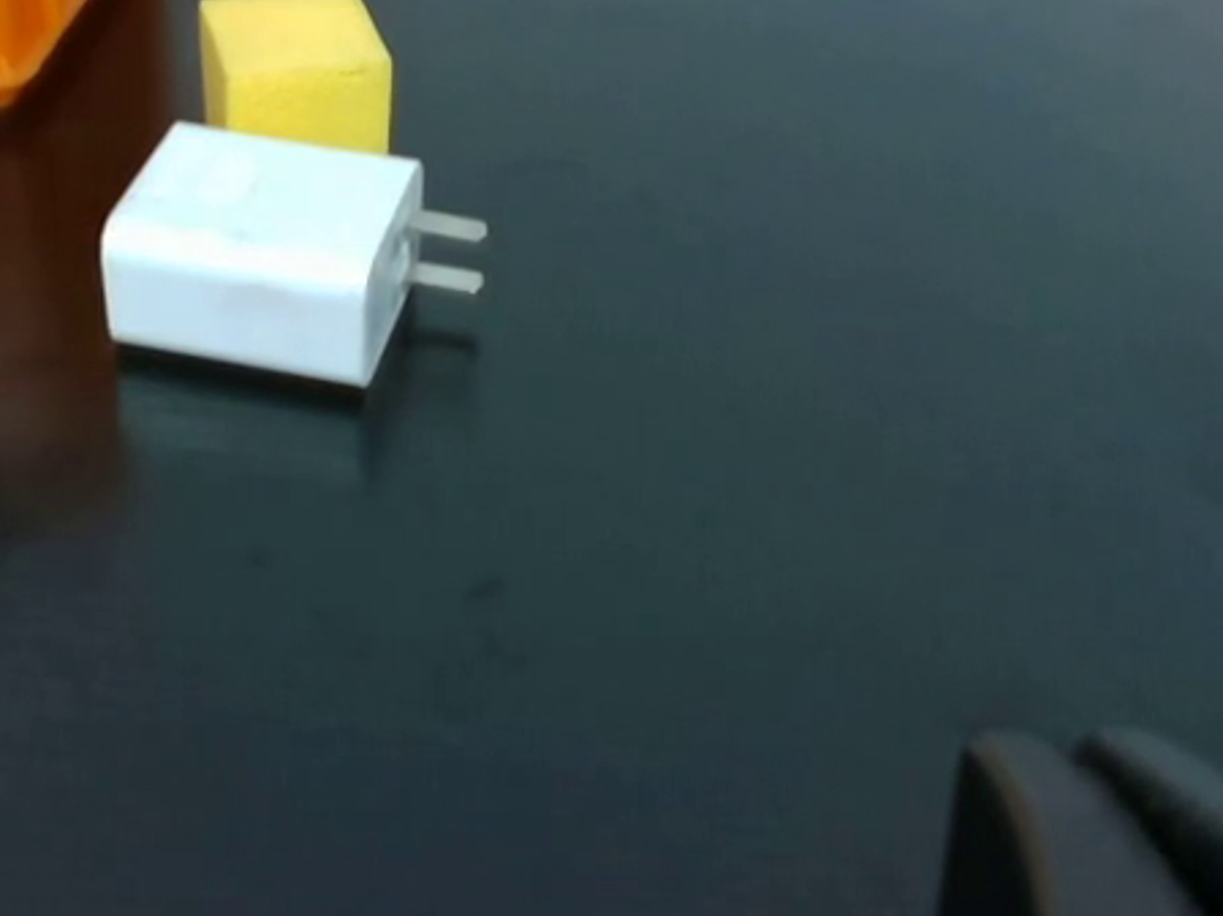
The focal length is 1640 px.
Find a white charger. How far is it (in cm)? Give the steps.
Position in the image: (254, 251)
Opposite edges: (107, 226), (480, 288)
Span in pixels = √((480 - 107)² + (288 - 226)²) = 378 px
Real span ≈ 7.9 cm
Depth = focal length · real span / span in pixels = 1640 · 7.9 / 378 = 34.3 cm
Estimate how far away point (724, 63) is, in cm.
44.5
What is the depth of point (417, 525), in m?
0.301
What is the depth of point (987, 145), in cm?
42.0
